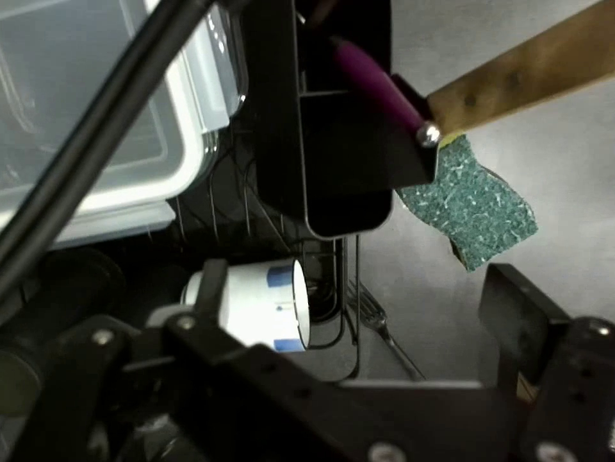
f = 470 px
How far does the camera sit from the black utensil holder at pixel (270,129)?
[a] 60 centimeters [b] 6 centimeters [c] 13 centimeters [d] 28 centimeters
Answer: d
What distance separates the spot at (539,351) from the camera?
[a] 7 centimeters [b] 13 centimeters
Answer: b
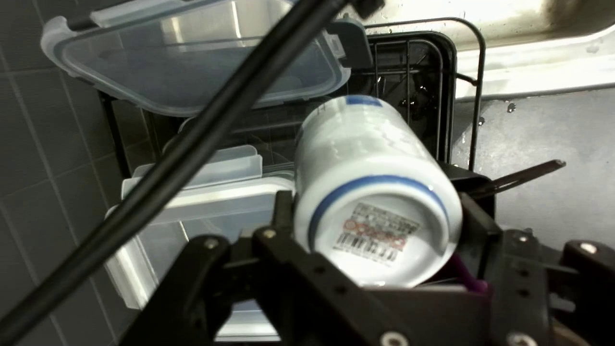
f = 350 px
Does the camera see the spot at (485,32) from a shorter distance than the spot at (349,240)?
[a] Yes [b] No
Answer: b
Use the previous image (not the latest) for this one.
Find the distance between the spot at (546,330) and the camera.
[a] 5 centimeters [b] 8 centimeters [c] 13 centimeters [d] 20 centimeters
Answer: c
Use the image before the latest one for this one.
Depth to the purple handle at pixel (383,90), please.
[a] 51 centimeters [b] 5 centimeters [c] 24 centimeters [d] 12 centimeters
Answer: c
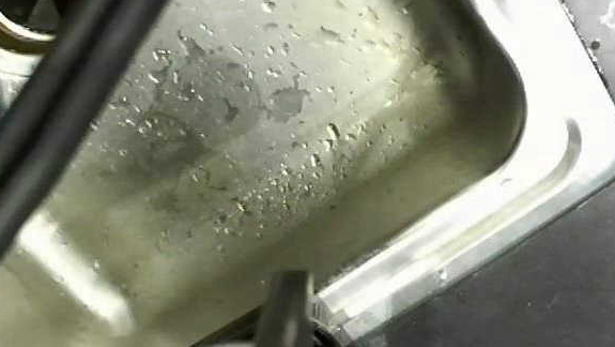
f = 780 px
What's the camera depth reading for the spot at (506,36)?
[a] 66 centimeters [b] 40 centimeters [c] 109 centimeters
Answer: b
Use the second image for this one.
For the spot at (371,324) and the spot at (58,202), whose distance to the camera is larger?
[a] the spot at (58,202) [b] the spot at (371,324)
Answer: a
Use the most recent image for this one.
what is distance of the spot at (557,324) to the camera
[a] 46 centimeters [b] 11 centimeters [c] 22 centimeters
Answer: a
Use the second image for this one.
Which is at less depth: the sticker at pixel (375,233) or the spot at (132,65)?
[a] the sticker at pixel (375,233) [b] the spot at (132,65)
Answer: a
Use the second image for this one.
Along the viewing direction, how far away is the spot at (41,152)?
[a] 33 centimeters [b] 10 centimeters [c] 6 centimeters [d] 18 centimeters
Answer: a
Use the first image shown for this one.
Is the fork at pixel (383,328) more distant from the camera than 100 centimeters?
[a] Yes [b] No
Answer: b
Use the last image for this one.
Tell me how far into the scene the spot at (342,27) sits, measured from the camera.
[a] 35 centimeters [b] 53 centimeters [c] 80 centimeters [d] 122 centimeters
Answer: b
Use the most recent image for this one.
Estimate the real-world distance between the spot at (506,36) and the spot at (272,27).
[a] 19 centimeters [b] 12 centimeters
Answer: a
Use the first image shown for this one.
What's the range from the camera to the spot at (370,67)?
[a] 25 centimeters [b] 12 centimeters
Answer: a
